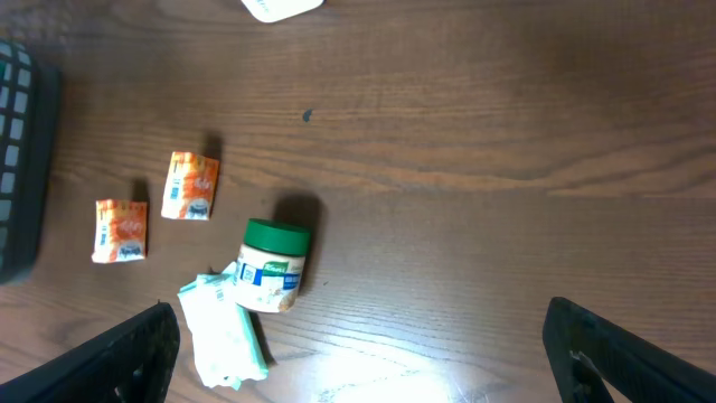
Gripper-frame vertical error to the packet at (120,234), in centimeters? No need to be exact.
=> 15 down
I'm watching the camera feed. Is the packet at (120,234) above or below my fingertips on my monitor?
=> above
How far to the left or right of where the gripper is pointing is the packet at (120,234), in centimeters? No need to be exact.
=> 28 left
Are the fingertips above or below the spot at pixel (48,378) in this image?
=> above
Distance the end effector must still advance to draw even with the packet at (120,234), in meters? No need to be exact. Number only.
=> 0.30
